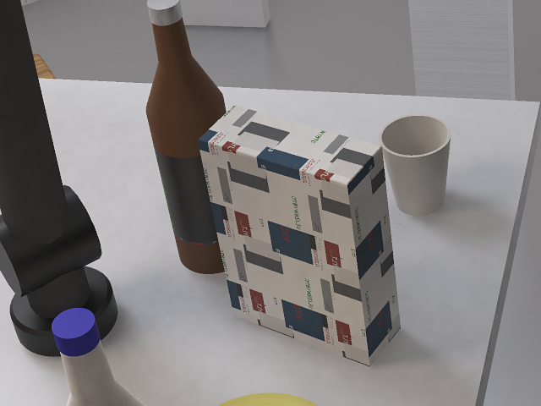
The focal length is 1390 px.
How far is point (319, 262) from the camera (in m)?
1.241
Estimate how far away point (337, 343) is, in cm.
129.8
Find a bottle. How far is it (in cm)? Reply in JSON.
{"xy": [177, 134], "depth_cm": 131.3}
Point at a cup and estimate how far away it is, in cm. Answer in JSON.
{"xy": [418, 172], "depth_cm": 140.4}
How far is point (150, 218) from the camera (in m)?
1.507
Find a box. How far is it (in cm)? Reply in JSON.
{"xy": [303, 231], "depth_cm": 122.6}
